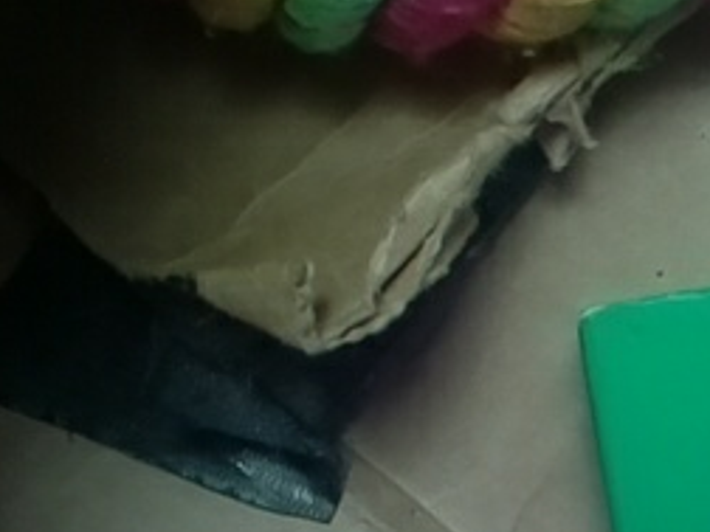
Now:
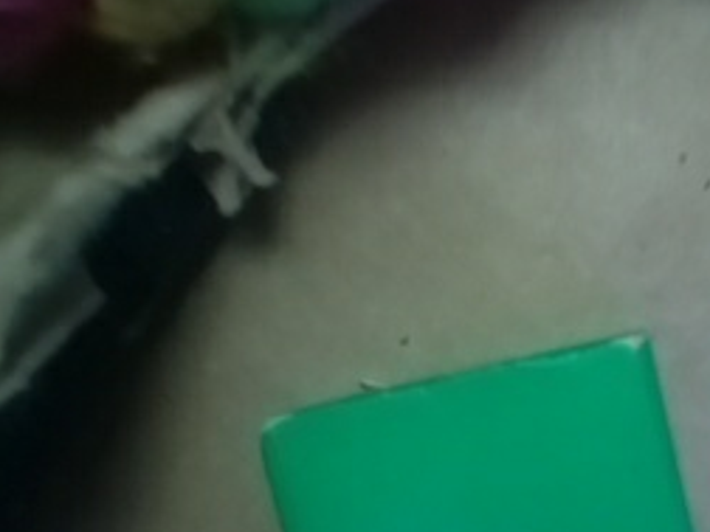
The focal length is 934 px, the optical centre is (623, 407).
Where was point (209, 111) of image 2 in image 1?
[564, 93]
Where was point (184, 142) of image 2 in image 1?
[544, 114]
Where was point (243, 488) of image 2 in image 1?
[534, 376]
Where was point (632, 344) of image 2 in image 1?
out of view
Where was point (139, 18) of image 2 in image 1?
[537, 25]
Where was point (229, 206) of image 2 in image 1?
[558, 164]
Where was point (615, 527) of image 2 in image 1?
out of view
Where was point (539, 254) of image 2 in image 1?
out of view
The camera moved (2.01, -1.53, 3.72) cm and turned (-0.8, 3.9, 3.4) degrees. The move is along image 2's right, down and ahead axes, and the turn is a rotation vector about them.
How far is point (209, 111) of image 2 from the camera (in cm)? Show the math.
Same point in image 1: (564, 93)
Lens distortion: too large to triangulate
Estimated depth ~ 8.6 cm
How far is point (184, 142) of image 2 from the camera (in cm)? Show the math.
Same point in image 1: (544, 114)
Lens distortion: too large to triangulate
Estimated depth ~ 8.6 cm
